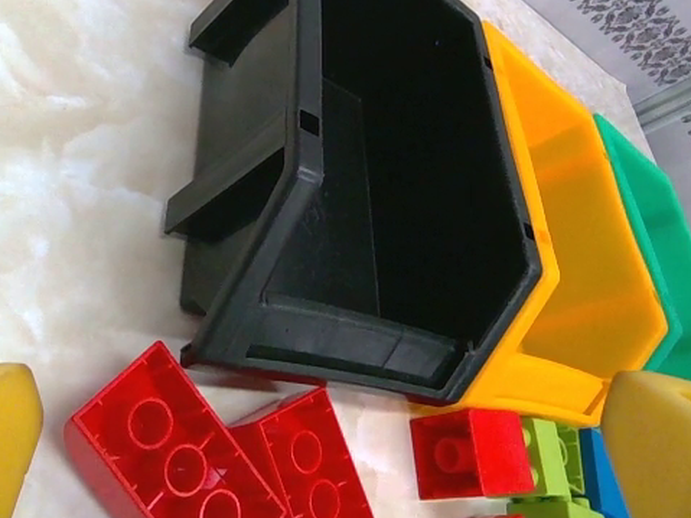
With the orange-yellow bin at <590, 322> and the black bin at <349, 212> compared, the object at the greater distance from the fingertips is the orange-yellow bin.
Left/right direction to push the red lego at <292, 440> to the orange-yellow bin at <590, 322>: right.
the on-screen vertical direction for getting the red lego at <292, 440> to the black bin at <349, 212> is up
